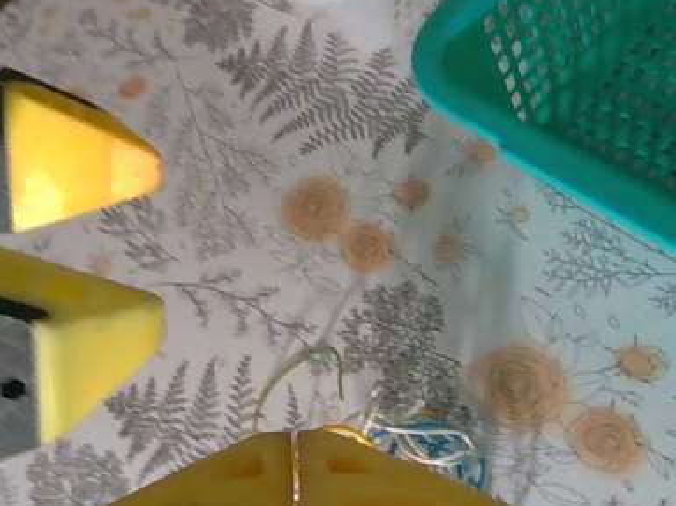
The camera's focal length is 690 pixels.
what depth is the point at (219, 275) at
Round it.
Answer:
Depth: 0.40 m.
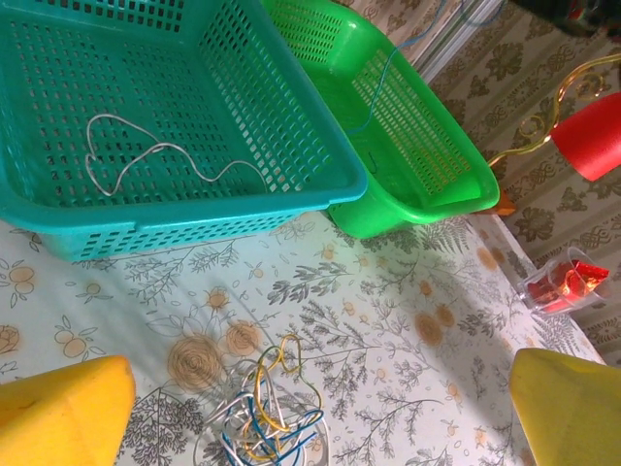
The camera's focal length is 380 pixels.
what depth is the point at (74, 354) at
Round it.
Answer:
Depth: 0.24 m.
